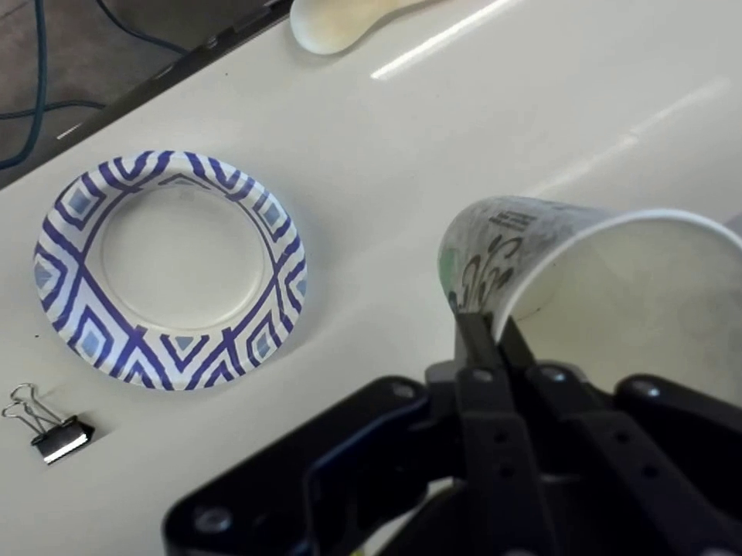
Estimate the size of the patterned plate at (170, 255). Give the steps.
Actual span ≈ 15.1 cm
Edge pixels: (34, 270), (306, 270)
Span in the image = 306 - 34 = 272 px
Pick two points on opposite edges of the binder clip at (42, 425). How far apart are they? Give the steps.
Actual span ≈ 5.3 cm
Edge pixels: (11, 403), (76, 449)
Span in the image = √((76 - 11)² + (449 - 403)²) = 80 px
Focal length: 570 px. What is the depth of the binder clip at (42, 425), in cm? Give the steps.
Depth = focal length × actual span / span in the image = 570 × 5.3 / 80 = 37.8 cm
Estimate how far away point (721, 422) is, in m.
0.108
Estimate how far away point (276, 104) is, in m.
0.346
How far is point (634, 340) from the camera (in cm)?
22.3
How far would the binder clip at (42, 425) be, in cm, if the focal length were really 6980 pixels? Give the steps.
Depth = focal length × actual span / span in the image = 6980 × 5.3 / 80 = 462.4 cm
